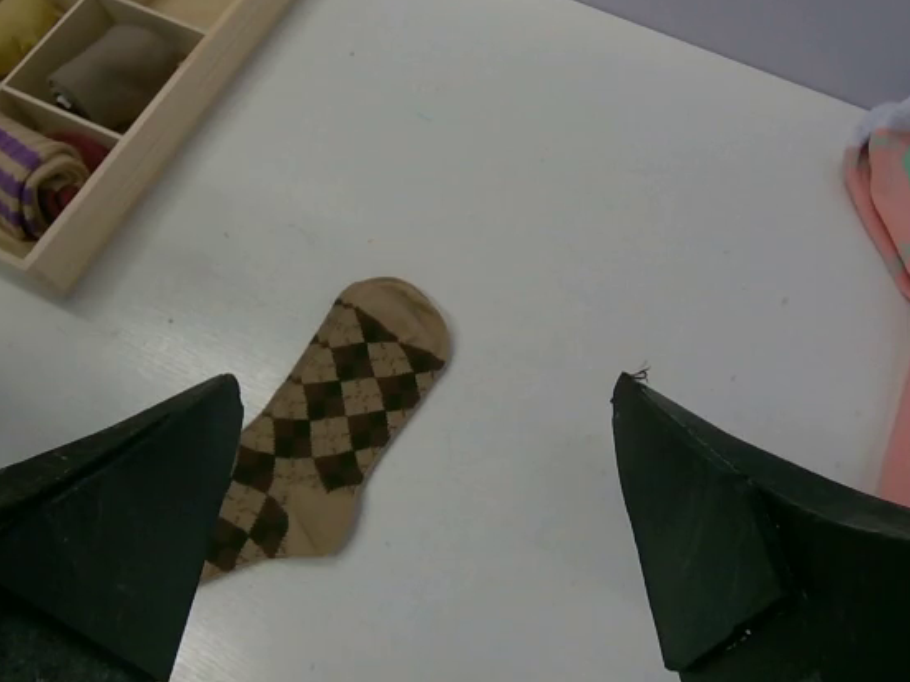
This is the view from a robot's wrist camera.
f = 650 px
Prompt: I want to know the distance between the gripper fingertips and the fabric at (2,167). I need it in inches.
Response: 16.4in

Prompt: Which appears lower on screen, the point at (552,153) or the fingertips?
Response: the fingertips

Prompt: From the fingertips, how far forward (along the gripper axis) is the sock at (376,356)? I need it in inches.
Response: 7.0in

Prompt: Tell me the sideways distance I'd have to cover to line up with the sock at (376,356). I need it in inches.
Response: left: 1.7in

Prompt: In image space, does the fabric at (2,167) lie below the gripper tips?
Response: no

